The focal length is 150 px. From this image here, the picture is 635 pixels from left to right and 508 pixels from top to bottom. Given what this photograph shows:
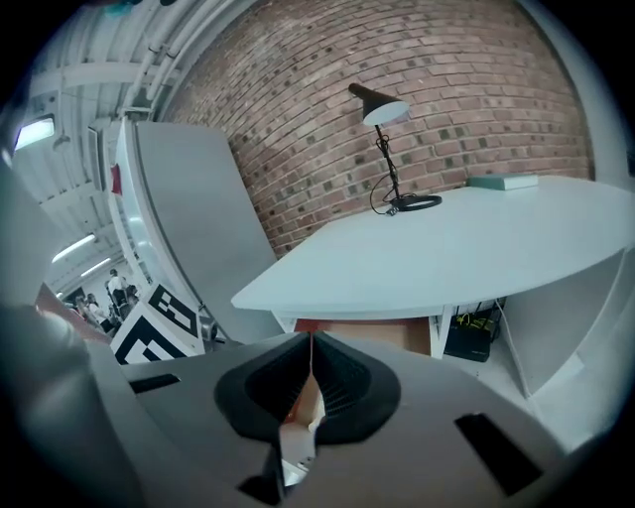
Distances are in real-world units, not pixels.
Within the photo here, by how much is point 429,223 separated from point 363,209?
401 millimetres

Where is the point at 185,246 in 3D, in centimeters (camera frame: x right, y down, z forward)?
(-46.0, -4.1, 42.8)

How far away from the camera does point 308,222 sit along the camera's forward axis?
748mm

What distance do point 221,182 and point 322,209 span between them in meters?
0.497

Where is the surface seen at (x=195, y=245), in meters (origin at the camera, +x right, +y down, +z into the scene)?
(-0.441, -0.046, 0.464)

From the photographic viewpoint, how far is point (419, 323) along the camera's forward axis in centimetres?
27.0

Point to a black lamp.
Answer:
(384, 111)

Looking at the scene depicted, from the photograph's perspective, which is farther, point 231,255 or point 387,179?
point 231,255

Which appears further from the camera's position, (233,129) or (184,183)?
(233,129)

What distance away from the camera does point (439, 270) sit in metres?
0.143

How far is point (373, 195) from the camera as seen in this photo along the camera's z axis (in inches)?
23.01

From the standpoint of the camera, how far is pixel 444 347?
17.0cm

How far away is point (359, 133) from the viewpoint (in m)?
0.486

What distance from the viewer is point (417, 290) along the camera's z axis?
5.17 inches

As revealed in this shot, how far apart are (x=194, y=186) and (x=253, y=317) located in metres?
0.614

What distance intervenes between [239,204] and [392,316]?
76.0cm

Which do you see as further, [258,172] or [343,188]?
[258,172]

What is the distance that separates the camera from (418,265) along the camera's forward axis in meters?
0.164
